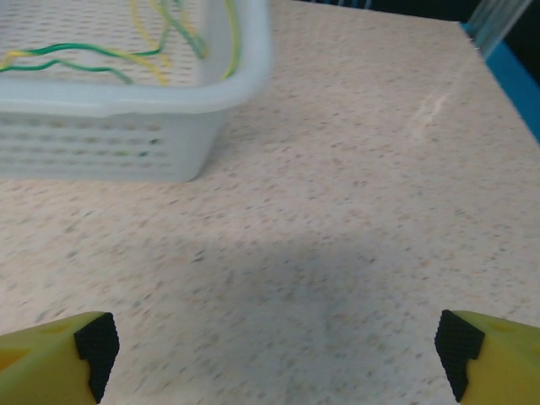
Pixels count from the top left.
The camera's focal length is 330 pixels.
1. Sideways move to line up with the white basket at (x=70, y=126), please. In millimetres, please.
Left by 99 millimetres
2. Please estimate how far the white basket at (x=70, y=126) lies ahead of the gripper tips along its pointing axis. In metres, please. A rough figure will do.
Around 0.09 metres
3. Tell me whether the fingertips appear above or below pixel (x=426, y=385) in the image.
Above
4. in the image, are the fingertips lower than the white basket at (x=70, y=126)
Yes
